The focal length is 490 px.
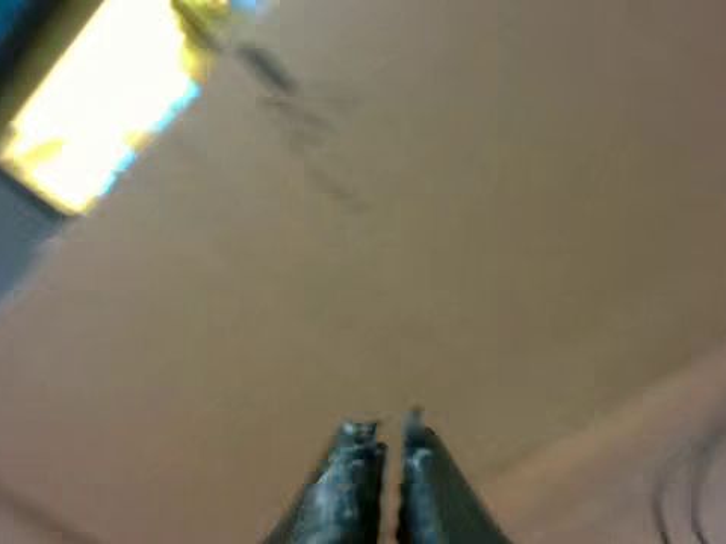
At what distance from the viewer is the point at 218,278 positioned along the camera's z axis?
718 millimetres

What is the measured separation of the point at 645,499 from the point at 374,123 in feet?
1.998

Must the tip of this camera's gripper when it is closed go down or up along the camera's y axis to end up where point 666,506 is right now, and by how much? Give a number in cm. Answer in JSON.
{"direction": "down", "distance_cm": 26.9}

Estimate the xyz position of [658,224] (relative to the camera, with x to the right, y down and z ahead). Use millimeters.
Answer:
(391, -63, 620)

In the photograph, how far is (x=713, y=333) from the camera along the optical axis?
0.678m

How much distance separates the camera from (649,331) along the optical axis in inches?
27.05

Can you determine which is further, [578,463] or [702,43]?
[578,463]

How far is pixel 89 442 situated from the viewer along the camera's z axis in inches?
35.20

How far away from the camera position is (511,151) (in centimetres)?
59.9

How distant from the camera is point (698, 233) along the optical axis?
62.0 cm

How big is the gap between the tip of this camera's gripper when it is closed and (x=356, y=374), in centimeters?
68.6

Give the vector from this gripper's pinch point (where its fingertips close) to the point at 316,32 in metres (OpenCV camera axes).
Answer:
(-0.057, -0.304, 0.459)

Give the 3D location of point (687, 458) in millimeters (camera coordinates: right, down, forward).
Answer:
(435, 250, 624)

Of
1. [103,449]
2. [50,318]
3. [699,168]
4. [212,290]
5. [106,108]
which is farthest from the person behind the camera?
[106,108]

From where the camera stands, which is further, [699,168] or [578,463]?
[578,463]

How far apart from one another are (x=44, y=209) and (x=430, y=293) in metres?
2.647

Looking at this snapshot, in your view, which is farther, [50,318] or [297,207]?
[50,318]

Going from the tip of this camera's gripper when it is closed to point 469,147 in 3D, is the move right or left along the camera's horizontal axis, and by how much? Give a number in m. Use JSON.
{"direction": "right", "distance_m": 0.127}

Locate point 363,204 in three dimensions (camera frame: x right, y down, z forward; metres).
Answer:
(0.002, -0.089, 0.647)

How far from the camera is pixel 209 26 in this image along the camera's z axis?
2.328m

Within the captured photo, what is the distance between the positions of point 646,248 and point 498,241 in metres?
0.201

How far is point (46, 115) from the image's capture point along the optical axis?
2537mm

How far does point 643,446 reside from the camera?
682 millimetres

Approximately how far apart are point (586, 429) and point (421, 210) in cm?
46.1

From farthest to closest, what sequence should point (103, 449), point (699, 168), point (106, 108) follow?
point (106, 108), point (103, 449), point (699, 168)

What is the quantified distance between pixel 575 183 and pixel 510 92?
0.474 ft

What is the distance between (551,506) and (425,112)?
0.604 m
